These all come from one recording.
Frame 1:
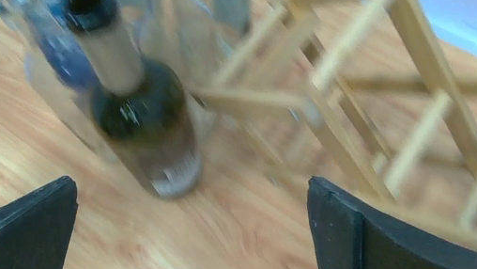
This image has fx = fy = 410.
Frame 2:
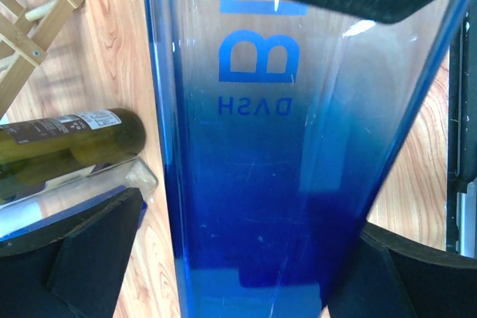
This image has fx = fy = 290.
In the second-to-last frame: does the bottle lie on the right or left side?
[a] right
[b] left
[b] left
